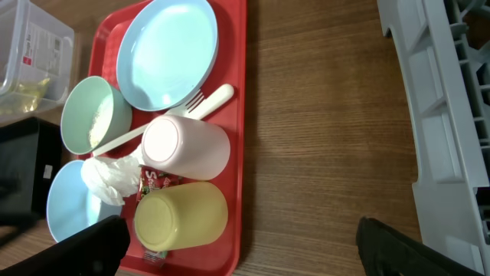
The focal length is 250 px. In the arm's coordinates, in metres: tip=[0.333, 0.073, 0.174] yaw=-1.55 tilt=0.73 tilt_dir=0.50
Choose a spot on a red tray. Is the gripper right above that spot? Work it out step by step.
Red tray: pixel (211, 259)
Going straight down, the gripper lands at: (309, 203)
Gap right in the picture ≈ -0.117 m
Gap up in the picture ≈ -0.068 m
Picture right, in the arm's axes = (cos(yaw), sin(yaw)) = (cos(-1.55), sin(-1.55)) = (0.021, -1.000)
Picture up, in the arm's axes = (-sin(yaw), cos(yaw)) = (1.000, 0.021)
Move = gap right · picture right + gap up · picture up = -0.117 · (0.021, -1.000) + (-0.068) · (1.000, 0.021) = (-0.070, 0.116) m
New position = tip + move = (0.333, 0.073) + (-0.070, 0.116) = (0.263, 0.189) m
Length of the move = √((-0.070)² + 0.116²) = 0.135 m
Lined up (within 0.02 m)? 0.135 ≥ 0.02, so no
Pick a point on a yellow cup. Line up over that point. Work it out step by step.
Yellow cup: pixel (181, 215)
Going straight down, the gripper lands at: (309, 203)
Gap right in the picture ≈ -0.106 m
Gap up in the picture ≈ -0.010 m
Picture right, in the arm's axes = (cos(yaw), sin(yaw)) = (cos(-1.55), sin(-1.55)) = (0.021, -1.000)
Picture up, in the arm's axes = (-sin(yaw), cos(yaw)) = (1.000, 0.021)
Move = gap right · picture right + gap up · picture up = -0.106 · (0.021, -1.000) + (-0.010) · (1.000, 0.021) = (-0.012, 0.106) m
New position = tip + move = (0.333, 0.073) + (-0.012, 0.106) = (0.321, 0.179) m
Length of the move = √((-0.012)² + 0.106²) = 0.107 m
Already lined up (within 0.02 m)? 0.107 ≥ 0.02, so no
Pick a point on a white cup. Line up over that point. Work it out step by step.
White cup: pixel (184, 142)
Going straight down, the gripper lands at: (309, 203)
Gap right in the picture ≈ -0.104 m
Gap up in the picture ≈ 0.058 m
Picture right, in the arm's axes = (cos(yaw), sin(yaw)) = (cos(-1.55), sin(-1.55)) = (0.021, -1.000)
Picture up, in the arm's axes = (-sin(yaw), cos(yaw)) = (1.000, 0.021)
Move = gap right · picture right + gap up · picture up = -0.104 · (0.021, -1.000) + 0.058 · (1.000, 0.021) = (0.056, 0.105) m
New position = tip + move = (0.333, 0.073) + (0.056, 0.105) = (0.389, 0.178) m
Length of the move = √(0.056² + 0.105²) = 0.119 m
Already lined up (within 0.02 m)? 0.119 ≥ 0.02, so no
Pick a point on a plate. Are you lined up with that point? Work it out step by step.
Plate: pixel (169, 45)
Going straight down, the gripper lands at: (309, 203)
Gap right in the picture ≈ -0.199 m
Gap up in the picture ≈ 0.230 m
Picture right, in the arm's axes = (cos(yaw), sin(yaw)) = (cos(-1.55), sin(-1.55)) = (0.021, -1.000)
Picture up, in the arm's axes = (-sin(yaw), cos(yaw)) = (1.000, 0.021)
Move = gap right · picture right + gap up · picture up = -0.199 · (0.021, -1.000) + 0.230 · (1.000, 0.021) = (0.226, 0.204) m
New position = tip + move = (0.333, 0.073) + (0.226, 0.204) = (0.559, 0.277) m
Length of the move = √(0.226² + 0.204²) = 0.304 m
Lined up (within 0.02 m)? 0.304 ≥ 0.02, so no
